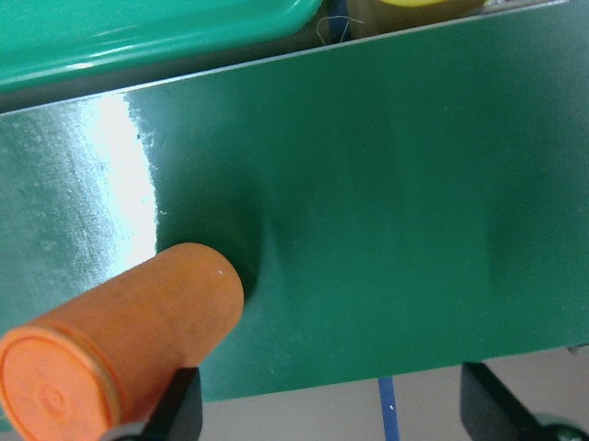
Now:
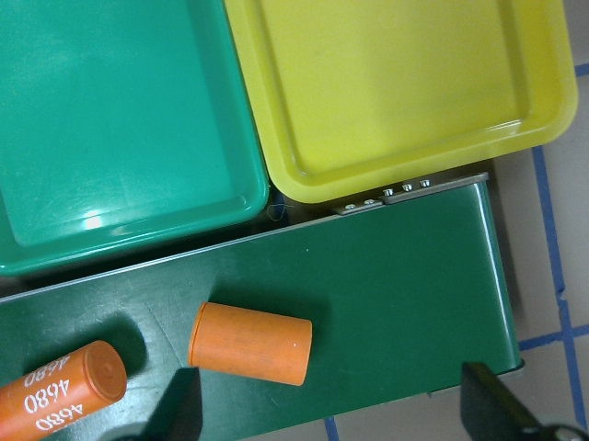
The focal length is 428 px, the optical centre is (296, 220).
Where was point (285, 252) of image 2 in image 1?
[363, 85]
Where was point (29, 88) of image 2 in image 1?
out of view
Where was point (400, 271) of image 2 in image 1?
[576, 138]
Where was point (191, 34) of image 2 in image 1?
out of view
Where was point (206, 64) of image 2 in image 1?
out of view
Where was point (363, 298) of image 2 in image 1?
[497, 184]
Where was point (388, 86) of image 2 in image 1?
out of view
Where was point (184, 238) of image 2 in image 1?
[173, 67]
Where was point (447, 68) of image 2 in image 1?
out of view
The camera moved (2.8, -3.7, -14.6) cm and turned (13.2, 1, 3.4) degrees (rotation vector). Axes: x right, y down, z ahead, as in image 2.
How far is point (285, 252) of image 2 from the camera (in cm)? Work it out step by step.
In image 1: (363, 85)
Lens distortion: small
Without the rotation = (363, 85) rotated by (-13.2, -1, -3.4) degrees = (348, 185)
Shift in y = 185 - 252 = -67 px
Pixels from centre = 185 - 220 = -35 px
Depth = (focal length * move down - pixels from centre * move ahead) / shift = (428 * (-3.7) - (-35) * (-14.6)) / (-67) = (-1583.6 - 511) / (-67) = -2094.6 / (-67) = 31.3 cm
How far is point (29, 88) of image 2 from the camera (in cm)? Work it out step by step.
In image 1: out of view, so can't triangulate
Estimated depth ≈ 36.5 cm
